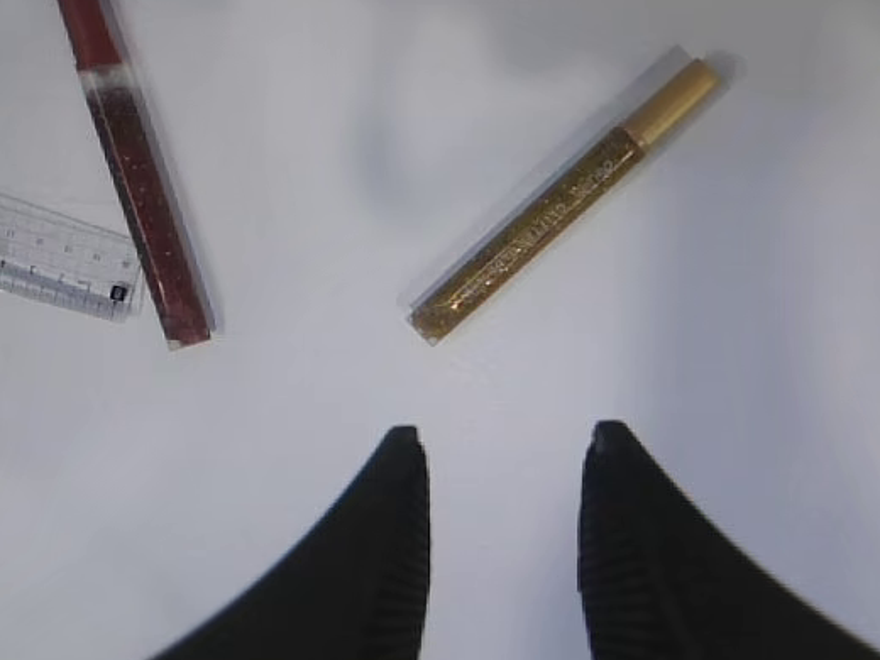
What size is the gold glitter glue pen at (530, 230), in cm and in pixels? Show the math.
Real size ≈ 13.1 cm
Edges: (418, 331), (712, 68)
Size in the image = sqrt((712 - 418)^2 + (331 - 68)^2) = 394 px
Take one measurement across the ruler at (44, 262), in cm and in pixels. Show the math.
Real size ≈ 3.2 cm
Edges: (32, 299), (60, 215)
Size in the image = sqrt((60 - 32)^2 + (299 - 215)^2) = 89 px
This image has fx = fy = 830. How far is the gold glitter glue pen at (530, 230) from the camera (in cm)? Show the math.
Depth = focal length * real size / size in the image = 830 * 13.1 / 394 = 27.6 cm
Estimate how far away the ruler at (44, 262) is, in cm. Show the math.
Depth = focal length * real size / size in the image = 830 * 3.2 / 89 = 29.8 cm
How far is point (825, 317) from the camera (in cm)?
28.9
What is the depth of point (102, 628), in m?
0.332
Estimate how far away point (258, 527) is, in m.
0.319
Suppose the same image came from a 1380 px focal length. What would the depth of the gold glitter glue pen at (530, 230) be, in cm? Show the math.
Depth = focal length * real size / size in the image = 1380 * 13.1 / 394 = 45.9 cm
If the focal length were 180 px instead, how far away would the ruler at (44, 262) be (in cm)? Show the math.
Depth = focal length * real size / size in the image = 180 * 3.2 / 89 = 6.5 cm
